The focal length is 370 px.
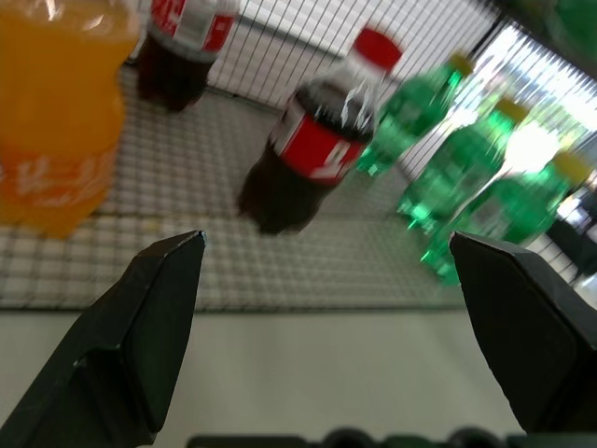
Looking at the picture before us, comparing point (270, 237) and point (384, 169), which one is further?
point (384, 169)

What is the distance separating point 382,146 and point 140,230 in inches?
10.85

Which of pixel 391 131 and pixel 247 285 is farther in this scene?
pixel 391 131

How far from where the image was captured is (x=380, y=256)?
1.121 feet

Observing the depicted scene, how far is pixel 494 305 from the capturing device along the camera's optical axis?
82 millimetres

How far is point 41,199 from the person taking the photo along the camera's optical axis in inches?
6.91

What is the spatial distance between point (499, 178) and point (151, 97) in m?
0.309

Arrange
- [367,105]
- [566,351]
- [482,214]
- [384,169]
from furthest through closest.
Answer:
[384,169] > [482,214] > [367,105] > [566,351]

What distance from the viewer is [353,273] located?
11.89 inches

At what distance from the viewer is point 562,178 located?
0.294 m

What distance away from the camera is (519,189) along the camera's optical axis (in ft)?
1.011

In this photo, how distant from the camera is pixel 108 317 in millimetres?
63

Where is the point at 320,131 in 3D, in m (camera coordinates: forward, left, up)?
(0.221, -0.014, 0.057)

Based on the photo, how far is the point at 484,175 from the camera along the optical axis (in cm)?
33.7

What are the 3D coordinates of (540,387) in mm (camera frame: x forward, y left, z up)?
(68, -46, -31)

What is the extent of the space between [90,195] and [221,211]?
0.092m

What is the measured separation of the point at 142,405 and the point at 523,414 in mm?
74

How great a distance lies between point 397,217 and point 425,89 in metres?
0.135

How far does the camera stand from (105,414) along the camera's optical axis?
6.1 cm

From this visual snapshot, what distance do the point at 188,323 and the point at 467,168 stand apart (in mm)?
322

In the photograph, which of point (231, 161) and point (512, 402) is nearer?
point (512, 402)

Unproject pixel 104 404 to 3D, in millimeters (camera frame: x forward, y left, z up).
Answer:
(61, 32, -30)

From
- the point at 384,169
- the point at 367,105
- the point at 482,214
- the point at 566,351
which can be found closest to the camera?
the point at 566,351
